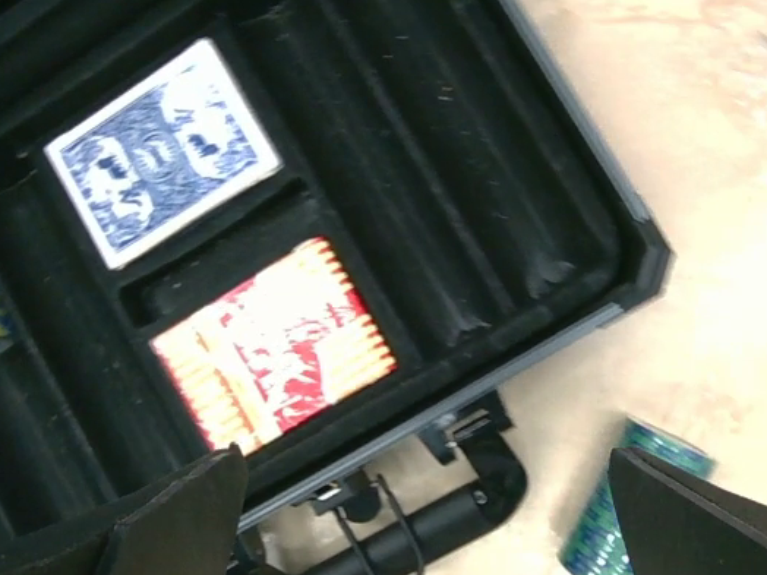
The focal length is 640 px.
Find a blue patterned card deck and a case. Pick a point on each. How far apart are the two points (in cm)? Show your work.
Blue patterned card deck: pixel (169, 149), depth ≈ 27.8 cm
Case: pixel (450, 174), depth ≈ 28.0 cm
Gap in the image plane ≈ 12.4 cm
Depth gap = 28.0 − 27.8 = 0.2 cm
Distance = √(gap in the image plane² + depth gap²) = √(12.4² + 0.2²) = 12.4 cm
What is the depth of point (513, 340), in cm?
24.8
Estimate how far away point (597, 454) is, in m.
0.29
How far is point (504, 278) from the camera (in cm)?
26.6
